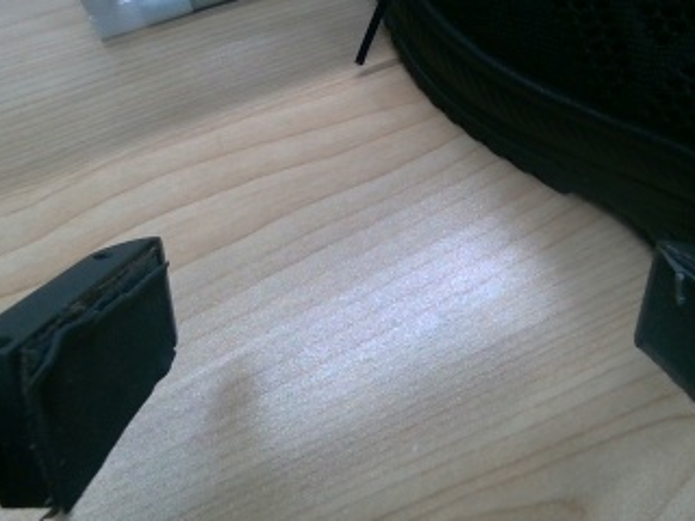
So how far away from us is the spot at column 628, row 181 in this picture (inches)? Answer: Maybe 4.7 inches.
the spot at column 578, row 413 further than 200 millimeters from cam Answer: no
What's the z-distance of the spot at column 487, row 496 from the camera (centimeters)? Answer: 10.4 centimeters.
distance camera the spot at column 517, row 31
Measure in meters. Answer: 0.123 meters or so.
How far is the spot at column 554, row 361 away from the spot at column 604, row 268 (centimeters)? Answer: 3.3 centimeters
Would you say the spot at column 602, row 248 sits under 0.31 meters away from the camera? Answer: yes
